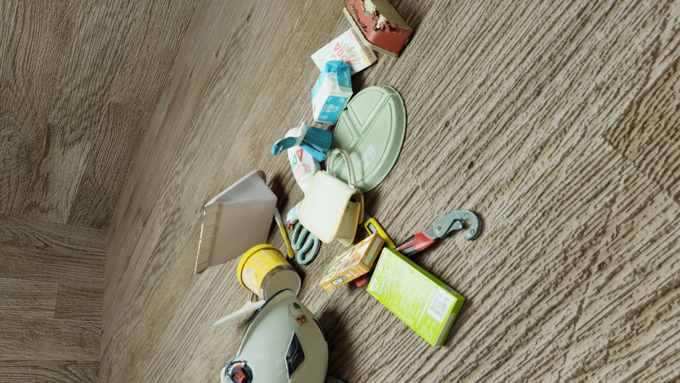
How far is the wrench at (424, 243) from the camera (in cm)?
80.5
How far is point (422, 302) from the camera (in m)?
0.752
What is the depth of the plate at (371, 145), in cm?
99.7
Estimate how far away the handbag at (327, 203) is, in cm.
97.9
